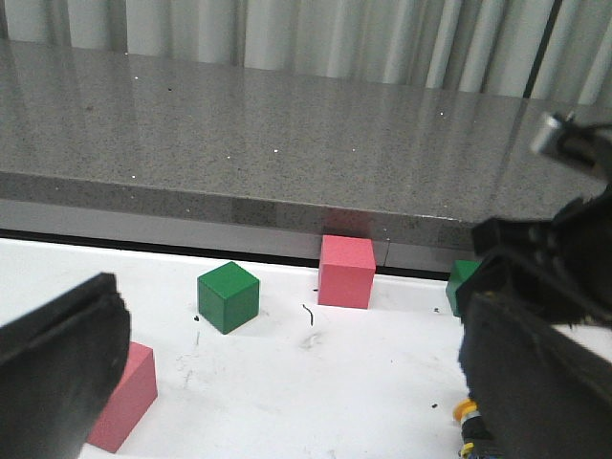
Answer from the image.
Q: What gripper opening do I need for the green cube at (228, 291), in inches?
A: 2.8 in
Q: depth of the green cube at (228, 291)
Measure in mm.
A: 478 mm
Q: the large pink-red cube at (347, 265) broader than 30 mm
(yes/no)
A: yes
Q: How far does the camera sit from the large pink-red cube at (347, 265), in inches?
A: 20.4 in
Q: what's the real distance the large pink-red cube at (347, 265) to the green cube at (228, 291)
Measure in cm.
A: 13.4 cm
